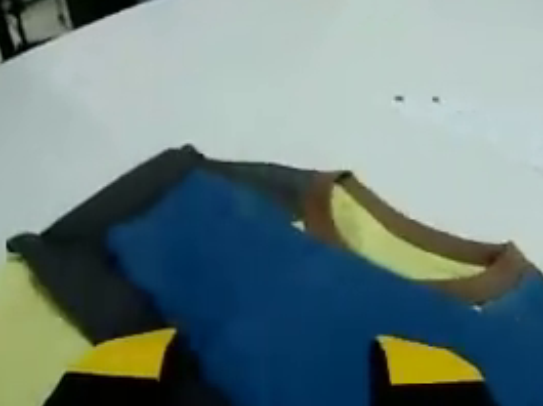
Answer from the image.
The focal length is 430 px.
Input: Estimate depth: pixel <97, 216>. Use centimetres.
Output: About 27.1 cm from the camera.
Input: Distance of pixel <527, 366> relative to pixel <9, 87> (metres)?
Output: Around 0.575 m, point to point.
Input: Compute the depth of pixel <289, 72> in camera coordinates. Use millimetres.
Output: Roughly 421 mm from the viewpoint.
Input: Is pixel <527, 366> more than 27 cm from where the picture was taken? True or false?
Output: False
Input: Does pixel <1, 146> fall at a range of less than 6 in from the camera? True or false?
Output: False
